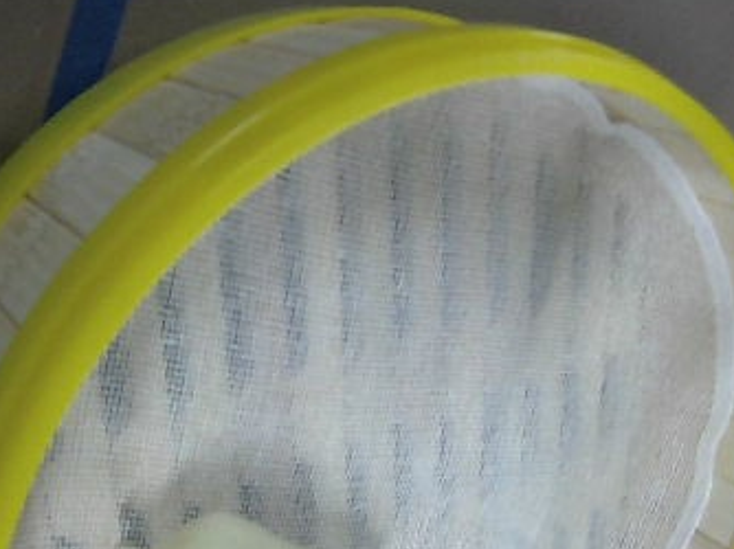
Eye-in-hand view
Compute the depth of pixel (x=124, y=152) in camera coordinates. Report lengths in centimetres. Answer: 17.3
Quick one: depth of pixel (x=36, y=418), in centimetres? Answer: 14.6
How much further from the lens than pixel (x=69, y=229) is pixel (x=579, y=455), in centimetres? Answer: 11.5
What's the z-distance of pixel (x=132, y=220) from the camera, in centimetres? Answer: 15.0
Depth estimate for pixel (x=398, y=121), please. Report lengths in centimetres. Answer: 21.0
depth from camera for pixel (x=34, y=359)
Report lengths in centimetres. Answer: 14.6
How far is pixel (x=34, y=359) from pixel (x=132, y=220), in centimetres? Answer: 2.5
